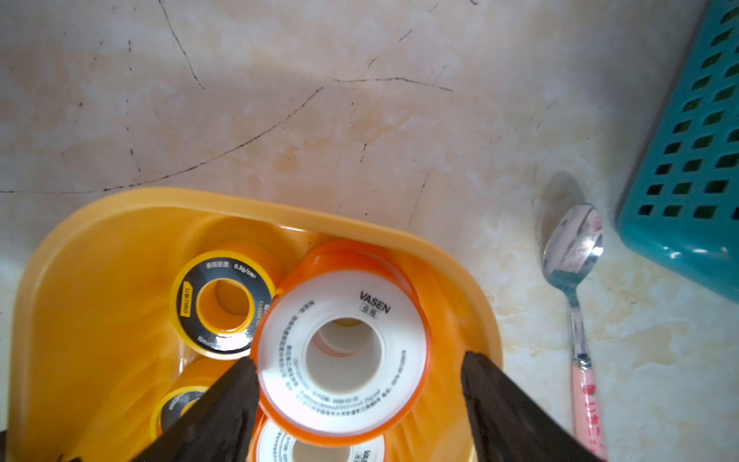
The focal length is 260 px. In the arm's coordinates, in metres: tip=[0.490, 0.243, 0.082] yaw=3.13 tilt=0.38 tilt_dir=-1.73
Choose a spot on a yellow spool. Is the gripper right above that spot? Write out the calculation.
Yellow spool: at (224, 284)
Spot straight below the gripper: (357, 302)
Offset right in the picture ≈ -0.072 m
Offset up in the picture ≈ 0.015 m
Picture right, in the arm's axes = (cos(yaw), sin(yaw)) = (cos(3.13), sin(3.13)) = (-1.000, 0.012)
Picture up, in the arm's axes = (-sin(yaw), cos(yaw)) = (-0.012, -1.000)
Move = offset right * picture right + offset up * picture up = -0.072 * (-1.000, 0.012) + 0.015 * (-0.012, -1.000) = (0.072, -0.016) m
Goal = tip + move = (0.490, 0.243) + (0.072, -0.016) = (0.562, 0.227) m
Distance to move = sqrt(0.072^2 + (-0.016)^2) = 0.074 m
Lined up (within 0.02 m)? 0.074 >= 0.02, so no
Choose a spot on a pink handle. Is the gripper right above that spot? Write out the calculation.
Pink handle: at (589, 432)
Spot straight below the gripper: (357, 302)
Offset right in the picture ≈ 0.152 m
Offset up in the picture ≈ -0.080 m
Picture right, in the arm's axes = (cos(yaw), sin(yaw)) = (cos(3.13), sin(3.13)) = (-1.000, 0.012)
Picture up, in the arm's axes = (-sin(yaw), cos(yaw)) = (-0.012, -1.000)
Move = offset right * picture right + offset up * picture up = 0.152 * (-1.000, 0.012) + (-0.080) * (-0.012, -1.000) = (-0.151, 0.082) m
Goal = tip + move = (0.490, 0.243) + (-0.151, 0.082) = (0.339, 0.325) m
Distance to move = sqrt((-0.151)^2 + 0.082^2) = 0.172 m
Lined up (within 0.02 m)? 0.172 >= 0.02, so no
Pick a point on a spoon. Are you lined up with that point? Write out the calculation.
Spoon: at (573, 251)
Spot straight below the gripper: (357, 302)
Offset right in the picture ≈ 0.119 m
Offset up in the picture ≈ 0.033 m
Picture right, in the arm's axes = (cos(yaw), sin(yaw)) = (cos(3.13), sin(3.13)) = (-1.000, 0.012)
Picture up, in the arm's axes = (-sin(yaw), cos(yaw)) = (-0.012, -1.000)
Move = offset right * picture right + offset up * picture up = 0.119 * (-1.000, 0.012) + 0.033 * (-0.012, -1.000) = (-0.119, -0.032) m
Goal = tip + move = (0.490, 0.243) + (-0.119, -0.032) = (0.371, 0.211) m
Distance to move = sqrt((-0.119)^2 + (-0.032)^2) = 0.123 m
Lined up (within 0.02 m)? 0.123 >= 0.02, so no
